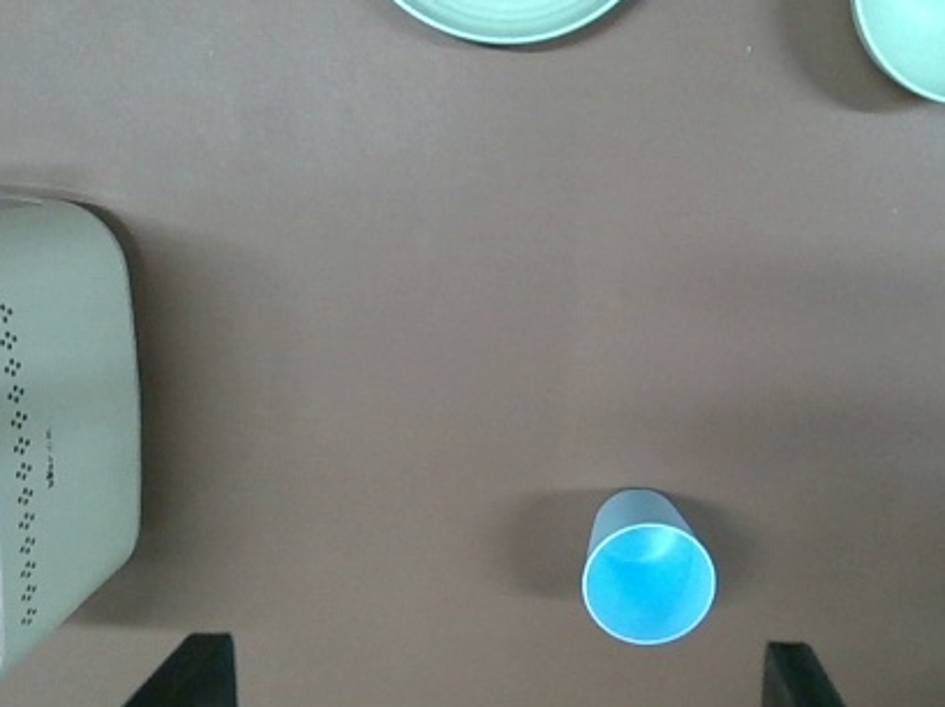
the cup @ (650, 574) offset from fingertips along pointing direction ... 41 centimeters
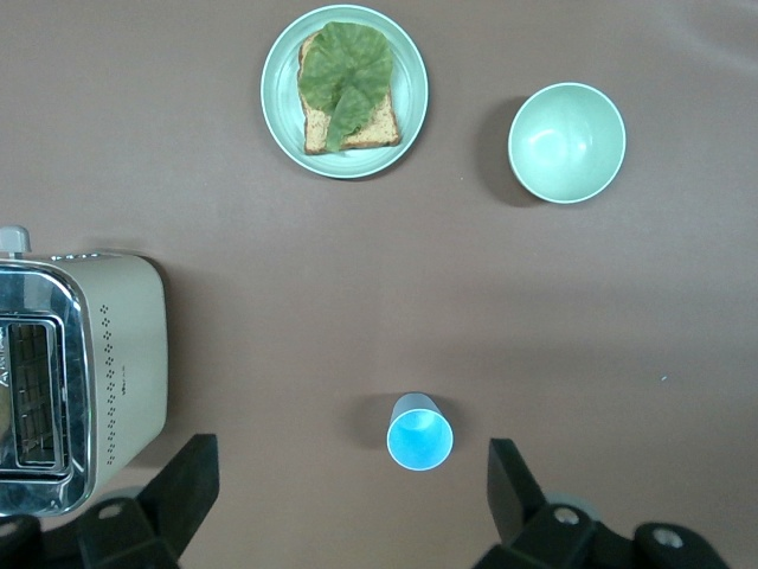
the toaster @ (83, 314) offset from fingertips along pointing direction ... 26 centimeters
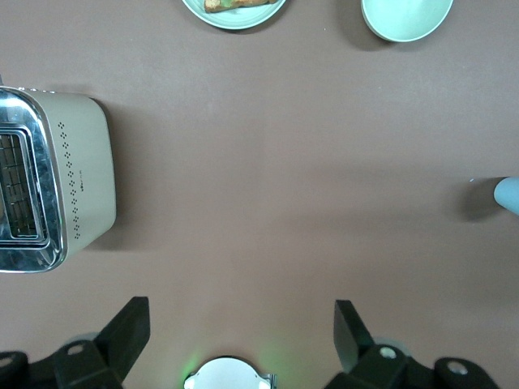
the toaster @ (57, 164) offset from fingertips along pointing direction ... 25 centimeters
